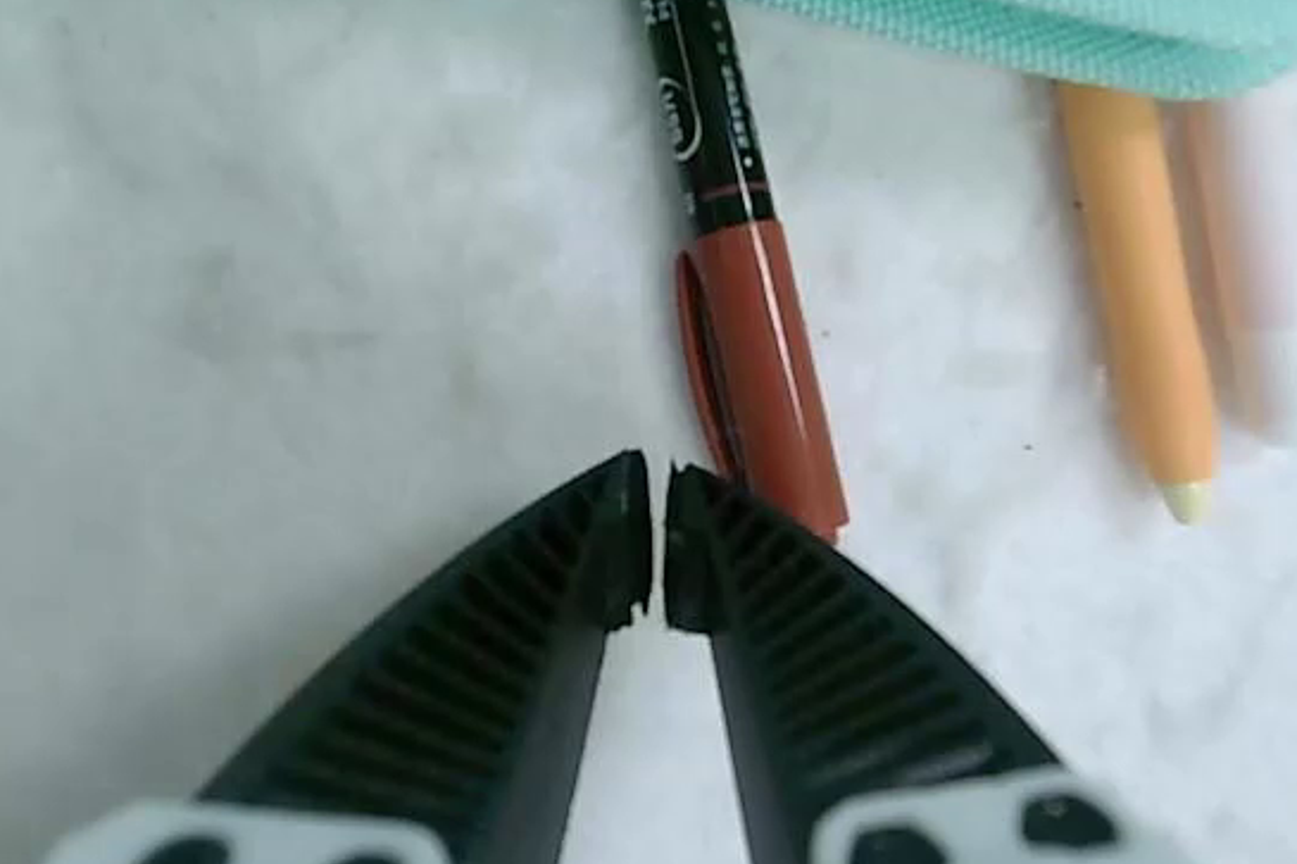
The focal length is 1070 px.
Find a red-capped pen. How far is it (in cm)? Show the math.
Pixel: (741, 303)
Endpoints: (676, 275), (787, 249)
Apparent size = sqrt((787 - 676)^2 + (275 - 249)^2) = 114 px
Physical size: about 1.8 cm
Depth = focal length * physical size / apparent size = 1070 * 1.8 / 114 = 16.9 cm
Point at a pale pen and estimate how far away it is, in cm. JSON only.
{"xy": [1272, 303], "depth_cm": 18.2}
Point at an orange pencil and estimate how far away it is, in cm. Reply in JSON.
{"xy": [1131, 293], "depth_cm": 17.8}
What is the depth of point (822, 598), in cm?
11.3
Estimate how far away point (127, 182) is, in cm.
15.4
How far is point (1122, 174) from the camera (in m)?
0.176
